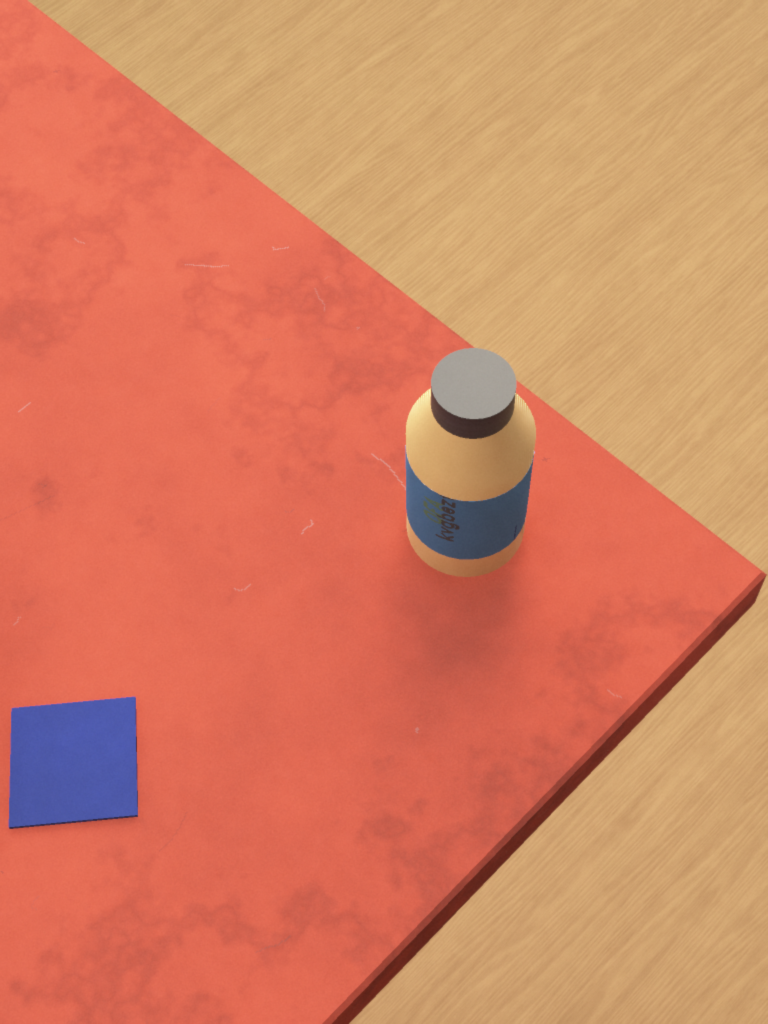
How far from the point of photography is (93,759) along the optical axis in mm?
596

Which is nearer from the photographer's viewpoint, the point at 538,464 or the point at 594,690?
the point at 594,690

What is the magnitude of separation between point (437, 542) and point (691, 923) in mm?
849

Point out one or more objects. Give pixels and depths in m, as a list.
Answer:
- tile [73, 762]: 0.596 m

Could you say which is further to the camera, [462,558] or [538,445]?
[538,445]

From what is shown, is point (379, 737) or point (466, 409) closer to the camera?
point (466, 409)

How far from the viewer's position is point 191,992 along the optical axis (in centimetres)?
55.5

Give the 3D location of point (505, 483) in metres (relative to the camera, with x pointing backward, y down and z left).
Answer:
(-0.576, -0.010, -0.044)

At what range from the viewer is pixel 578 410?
161.3cm

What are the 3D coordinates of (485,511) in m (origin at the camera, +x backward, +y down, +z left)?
(-0.588, 0.000, -0.038)

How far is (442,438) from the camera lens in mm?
565

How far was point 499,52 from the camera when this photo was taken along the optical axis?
73.22 inches

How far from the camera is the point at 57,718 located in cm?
60.4

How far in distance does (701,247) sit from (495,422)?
1.225 meters

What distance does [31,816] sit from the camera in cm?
58.5

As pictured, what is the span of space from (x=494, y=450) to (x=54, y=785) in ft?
0.675

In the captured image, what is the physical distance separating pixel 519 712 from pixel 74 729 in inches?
6.66

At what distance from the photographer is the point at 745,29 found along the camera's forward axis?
187.2cm
